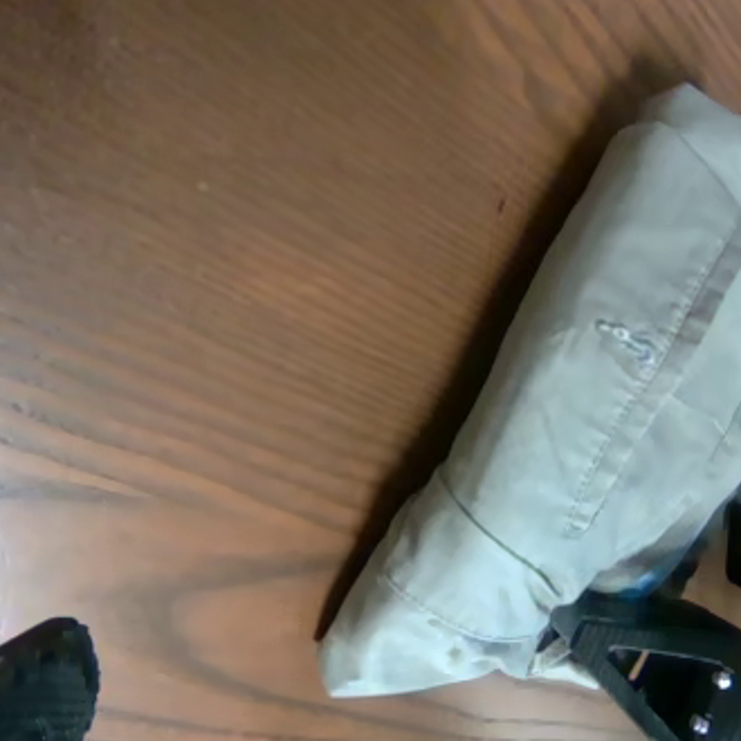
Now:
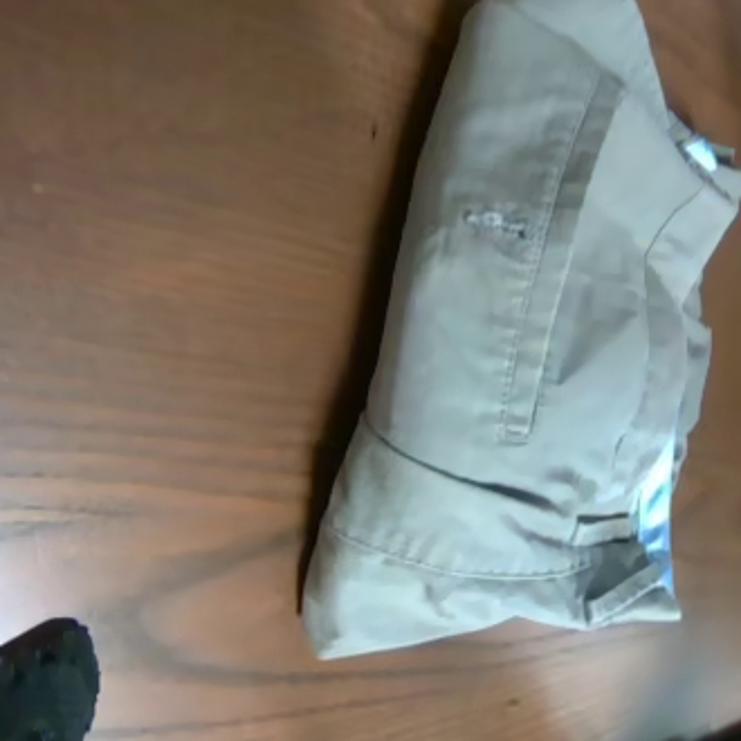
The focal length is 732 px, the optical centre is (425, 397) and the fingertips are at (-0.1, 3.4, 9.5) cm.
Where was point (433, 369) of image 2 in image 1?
[530, 454]
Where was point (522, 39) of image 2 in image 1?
[682, 166]
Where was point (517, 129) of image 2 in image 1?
[663, 252]
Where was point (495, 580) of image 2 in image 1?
[515, 655]
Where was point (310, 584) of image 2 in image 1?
[343, 622]
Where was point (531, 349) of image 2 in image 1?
[613, 457]
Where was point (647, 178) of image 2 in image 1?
out of view
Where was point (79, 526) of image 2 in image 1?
[144, 505]
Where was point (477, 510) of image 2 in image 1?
[526, 592]
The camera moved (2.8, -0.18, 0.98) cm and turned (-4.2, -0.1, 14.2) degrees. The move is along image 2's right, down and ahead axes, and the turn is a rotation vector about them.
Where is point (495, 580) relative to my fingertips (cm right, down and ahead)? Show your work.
Match in image 1: (515, 655)
Lens distortion: small
With the camera's turn undone = (515, 655) rotated by (4.2, 0.1, -14.2) degrees = (567, 567)
Disparity in x = 567 − 495 = 72 px
Pixels from centre = 567 − 425 = 142 px
Depth = (focal length × move right − pixels from centre × move ahead) ÷ disparity = (732 × 2.8 − 142 × 0.98) ÷ 72 = (2049.6 − 139.16) ÷ 72 = 1910.44 ÷ 72 = 26.5 cm
Right of the camera = (x − centre x) × depth ÷ focal length = (495 − 425) × 26.5 ÷ 732 = 2.5 cm
Down from the camera = (y − centre y) × depth ÷ focal length = (580 − 397) × 26.5 ÷ 732 = 6.6 cm
Offset = (right, down, depth) − fingertips = (2.5, 6.6, 26.5) − (-0.1, 3.4, 9.5) = (2.6, 3.2, 17.0) cm
Between the fingers? no
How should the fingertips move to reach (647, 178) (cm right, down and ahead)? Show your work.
Match in image 1: out of view, so can't triangulate
Depth by eye ≈ 27.0 cm
Right of the camera = (x − centre x) × depth ÷ focal length = (647 − 425) × 27.0 ÷ 732 = 8.2 cm
Down from the camera = (y − centre y) × depth ÷ focal length = (178 − 397) × 27.0 ÷ 732 = -8.1 cm
Offset = (right, down, depth) − fingertips = (8.2, -8.1, 27.0) − (-0.1, 3.4, 9.5) = (8.3, -11.5, 17.5) cm
Between the fingers? no
